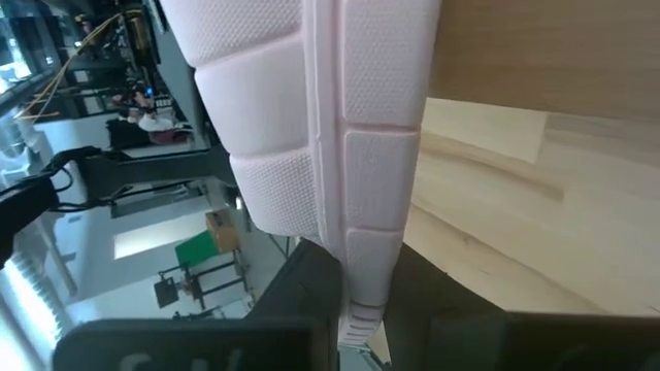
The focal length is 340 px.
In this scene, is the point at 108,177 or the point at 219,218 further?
the point at 219,218

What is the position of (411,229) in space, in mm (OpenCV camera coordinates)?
(110, 53, 426)

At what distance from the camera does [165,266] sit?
5447 mm

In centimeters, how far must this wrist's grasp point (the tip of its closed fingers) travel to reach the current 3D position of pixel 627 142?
21.7

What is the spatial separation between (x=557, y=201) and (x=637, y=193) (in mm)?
50

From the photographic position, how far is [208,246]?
5.674 m

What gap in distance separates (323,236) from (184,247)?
604.3 centimetres

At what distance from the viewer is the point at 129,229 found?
18.011ft

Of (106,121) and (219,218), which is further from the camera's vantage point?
(219,218)

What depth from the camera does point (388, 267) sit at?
8.2 centimetres

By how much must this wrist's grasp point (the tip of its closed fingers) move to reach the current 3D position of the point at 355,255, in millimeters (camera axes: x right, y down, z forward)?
(-3, -2, -27)

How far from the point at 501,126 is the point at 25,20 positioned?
5.232 m

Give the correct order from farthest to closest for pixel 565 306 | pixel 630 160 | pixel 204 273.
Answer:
1. pixel 204 273
2. pixel 565 306
3. pixel 630 160

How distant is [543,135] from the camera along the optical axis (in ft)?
0.843

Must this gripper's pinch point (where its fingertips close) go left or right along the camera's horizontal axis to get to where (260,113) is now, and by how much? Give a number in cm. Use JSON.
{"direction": "left", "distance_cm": 2.5}

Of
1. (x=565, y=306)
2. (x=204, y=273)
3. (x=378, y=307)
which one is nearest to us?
(x=378, y=307)

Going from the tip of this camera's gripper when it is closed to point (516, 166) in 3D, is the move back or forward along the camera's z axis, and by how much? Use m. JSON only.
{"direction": "forward", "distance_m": 0.174}

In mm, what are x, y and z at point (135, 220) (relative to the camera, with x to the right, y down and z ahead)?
(-3209, 546, 5579)

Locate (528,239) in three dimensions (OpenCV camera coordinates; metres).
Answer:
(0.178, 0.046, 0.289)

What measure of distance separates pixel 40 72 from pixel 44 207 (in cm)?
483.8

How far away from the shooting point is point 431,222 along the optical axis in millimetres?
390

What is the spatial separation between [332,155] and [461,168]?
0.965ft

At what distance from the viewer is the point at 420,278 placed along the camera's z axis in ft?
0.238

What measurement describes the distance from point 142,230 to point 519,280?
6.195 meters

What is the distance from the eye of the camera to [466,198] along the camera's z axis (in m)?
0.337

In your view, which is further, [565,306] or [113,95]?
[113,95]

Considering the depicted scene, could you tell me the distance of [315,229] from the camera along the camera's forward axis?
8.5 cm
